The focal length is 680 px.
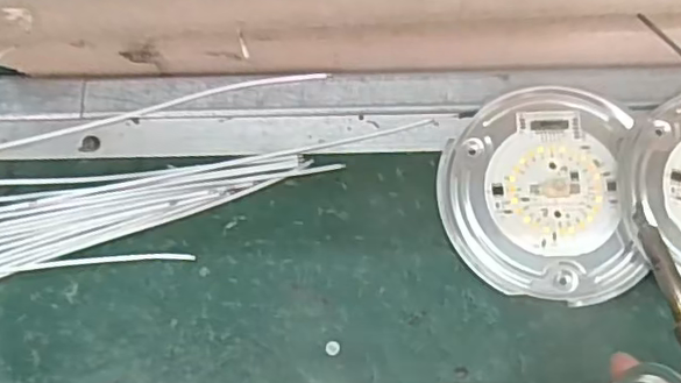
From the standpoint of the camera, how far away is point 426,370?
0.957 feet

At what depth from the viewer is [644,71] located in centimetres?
32.9

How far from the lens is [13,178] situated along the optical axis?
34.5 cm

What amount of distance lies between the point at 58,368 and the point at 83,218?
68 millimetres

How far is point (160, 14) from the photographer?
290 millimetres

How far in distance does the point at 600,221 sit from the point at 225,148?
7.08 inches

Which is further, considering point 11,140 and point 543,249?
point 11,140

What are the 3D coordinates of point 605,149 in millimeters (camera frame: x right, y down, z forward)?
(125, -20, 311)

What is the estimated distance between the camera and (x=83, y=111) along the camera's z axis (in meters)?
0.343

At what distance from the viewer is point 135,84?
34.6cm

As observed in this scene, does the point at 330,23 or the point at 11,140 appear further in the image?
the point at 11,140

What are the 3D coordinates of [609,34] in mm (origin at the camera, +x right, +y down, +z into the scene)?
(124, -73, 306)

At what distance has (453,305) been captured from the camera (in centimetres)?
29.8

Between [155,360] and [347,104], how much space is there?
0.482 ft

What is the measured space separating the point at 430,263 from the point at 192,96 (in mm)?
141

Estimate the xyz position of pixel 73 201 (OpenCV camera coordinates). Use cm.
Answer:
(-12.3, 0.5, 32.8)

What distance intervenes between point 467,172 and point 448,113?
0.033 m

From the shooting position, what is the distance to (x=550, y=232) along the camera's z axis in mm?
301

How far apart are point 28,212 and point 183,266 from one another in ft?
0.259

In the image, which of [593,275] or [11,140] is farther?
[11,140]

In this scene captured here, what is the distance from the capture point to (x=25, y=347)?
30.6 cm
